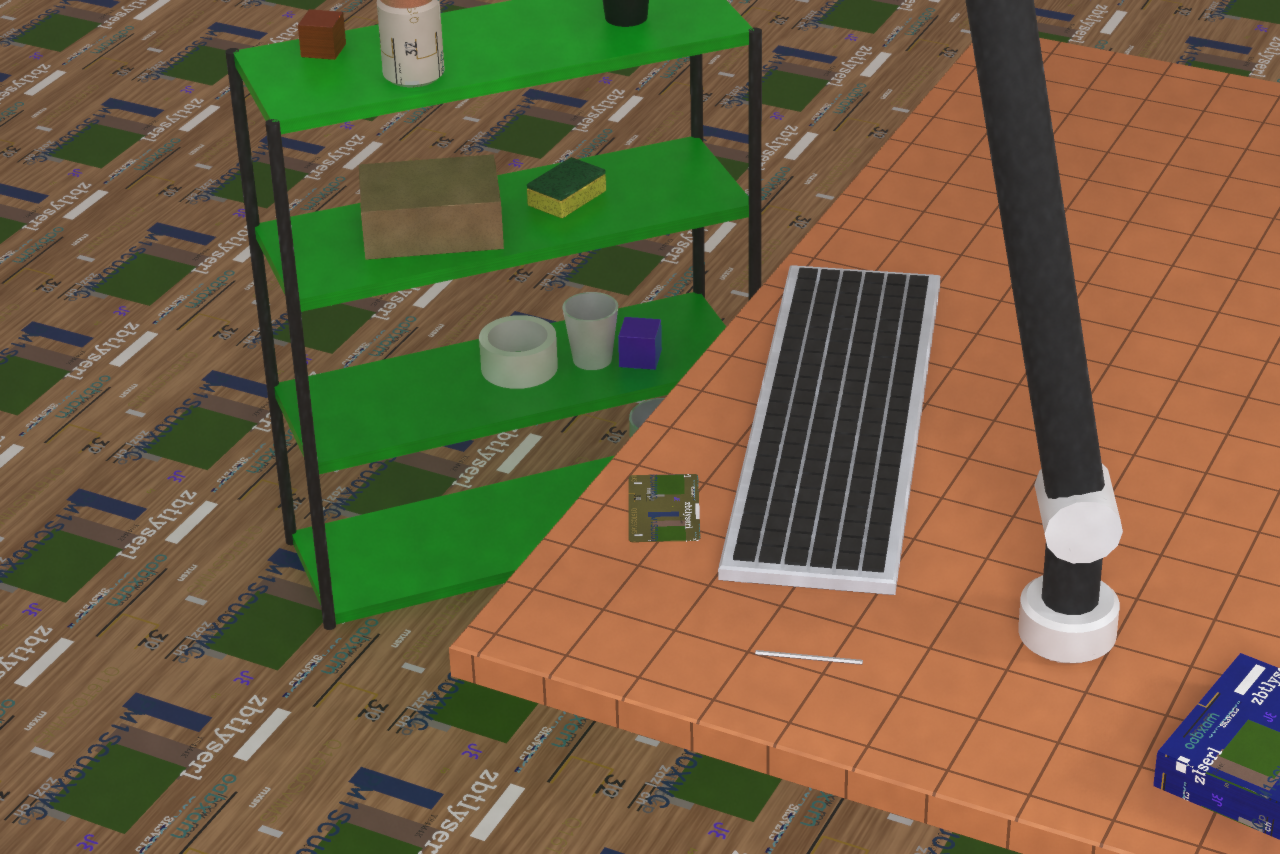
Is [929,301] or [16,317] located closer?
[929,301]

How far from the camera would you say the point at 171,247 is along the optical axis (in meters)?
4.172

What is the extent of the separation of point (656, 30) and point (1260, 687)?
1.541m

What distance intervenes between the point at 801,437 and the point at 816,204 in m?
2.194

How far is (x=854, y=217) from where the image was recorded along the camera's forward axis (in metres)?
2.393

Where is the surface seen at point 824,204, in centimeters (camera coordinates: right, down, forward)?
(29.4, -35.4, 423.6)

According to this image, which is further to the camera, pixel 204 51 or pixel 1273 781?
pixel 204 51

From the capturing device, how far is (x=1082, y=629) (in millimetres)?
1850

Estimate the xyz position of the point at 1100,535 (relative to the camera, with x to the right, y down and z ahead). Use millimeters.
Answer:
(313, 74, 1810)

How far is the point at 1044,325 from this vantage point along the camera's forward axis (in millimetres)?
1725

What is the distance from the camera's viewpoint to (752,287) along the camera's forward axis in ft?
10.913

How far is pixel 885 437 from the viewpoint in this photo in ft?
6.821

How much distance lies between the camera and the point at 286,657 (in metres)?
3.329

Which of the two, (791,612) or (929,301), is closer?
(791,612)

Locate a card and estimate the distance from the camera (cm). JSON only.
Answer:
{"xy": [664, 508], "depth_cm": 203.3}

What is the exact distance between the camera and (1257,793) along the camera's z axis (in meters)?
1.713

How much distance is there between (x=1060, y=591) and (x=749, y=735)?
0.789 feet

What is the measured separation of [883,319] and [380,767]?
1.174m
